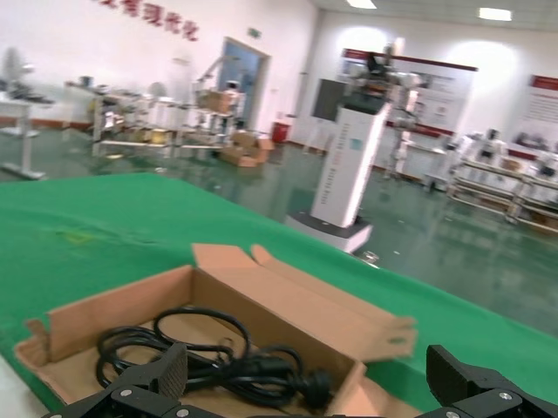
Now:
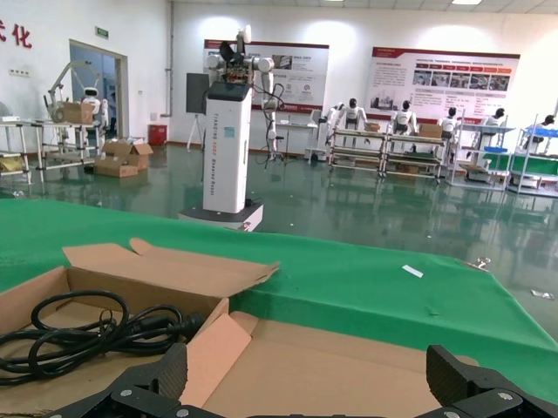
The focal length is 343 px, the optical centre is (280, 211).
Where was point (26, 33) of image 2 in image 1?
[193, 28]
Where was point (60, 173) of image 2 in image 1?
[191, 153]
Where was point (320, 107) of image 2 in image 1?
[451, 133]
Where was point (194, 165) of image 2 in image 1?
[307, 168]
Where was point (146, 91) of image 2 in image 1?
[279, 90]
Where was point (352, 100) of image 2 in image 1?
[492, 131]
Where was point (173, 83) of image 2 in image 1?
[306, 86]
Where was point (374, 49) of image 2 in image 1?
[534, 78]
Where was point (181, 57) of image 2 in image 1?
[318, 63]
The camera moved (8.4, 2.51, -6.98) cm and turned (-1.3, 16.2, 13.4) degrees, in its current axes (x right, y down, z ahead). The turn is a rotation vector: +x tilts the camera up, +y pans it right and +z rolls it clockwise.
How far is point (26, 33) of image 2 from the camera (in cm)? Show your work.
Match in image 1: (193, 28)
Lens distortion: small
Without the rotation = (193, 28) rotated by (1.3, -16.2, -13.4) degrees = (27, 32)
Shift in x = 27 - 26 = 1 px, too small to triangulate
Depth by eye: about 445.9 cm
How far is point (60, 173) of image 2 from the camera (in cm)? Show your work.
Match in image 1: (191, 153)
Lens distortion: small
Without the rotation = (191, 153) rotated by (1.3, -16.2, -13.4) degrees = (62, 174)
Shift in x = 62 - 60 = 2 px, too small to triangulate
Depth by eye: about 453.8 cm
